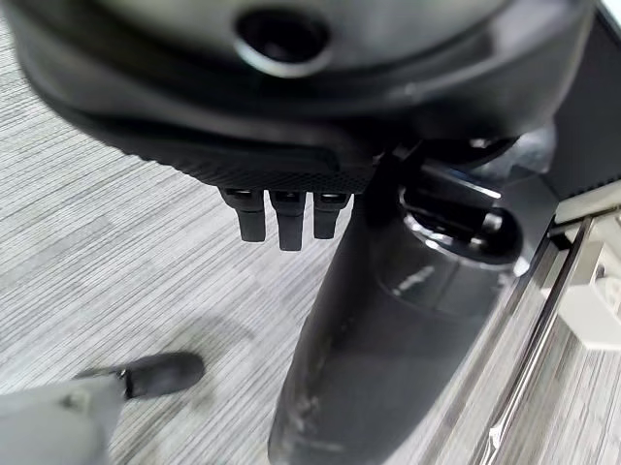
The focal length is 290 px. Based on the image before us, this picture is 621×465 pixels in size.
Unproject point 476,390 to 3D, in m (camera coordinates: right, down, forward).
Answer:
(0.372, 0.357, 0.715)

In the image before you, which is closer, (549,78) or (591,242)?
(549,78)

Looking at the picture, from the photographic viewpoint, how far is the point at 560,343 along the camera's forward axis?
2.848 ft

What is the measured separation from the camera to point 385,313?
0.062 meters

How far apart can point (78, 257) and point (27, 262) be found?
0.070m

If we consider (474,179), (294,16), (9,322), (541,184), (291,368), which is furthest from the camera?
(541,184)

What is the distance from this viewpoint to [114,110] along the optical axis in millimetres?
53

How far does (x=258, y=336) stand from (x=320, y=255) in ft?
0.724

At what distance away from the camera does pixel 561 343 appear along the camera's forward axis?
34.24 inches

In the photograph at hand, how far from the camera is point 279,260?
638mm

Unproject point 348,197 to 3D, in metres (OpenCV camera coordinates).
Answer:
(0.010, -0.019, 0.119)

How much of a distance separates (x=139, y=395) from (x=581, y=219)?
3.669 ft

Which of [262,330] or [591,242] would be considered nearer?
[262,330]

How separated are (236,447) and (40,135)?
26.48 inches

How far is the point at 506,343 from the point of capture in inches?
31.17

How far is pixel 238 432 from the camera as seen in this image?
0.525m

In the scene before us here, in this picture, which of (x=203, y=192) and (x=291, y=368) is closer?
(x=291, y=368)

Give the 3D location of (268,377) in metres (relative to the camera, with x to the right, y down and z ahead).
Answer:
(-0.108, 0.257, 0.567)

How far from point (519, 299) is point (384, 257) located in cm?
97.6

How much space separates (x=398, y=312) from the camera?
2.38 inches

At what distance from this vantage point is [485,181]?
62 millimetres

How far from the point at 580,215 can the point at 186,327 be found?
1.051 meters

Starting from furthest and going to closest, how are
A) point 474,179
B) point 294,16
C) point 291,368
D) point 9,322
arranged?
point 9,322
point 291,368
point 474,179
point 294,16
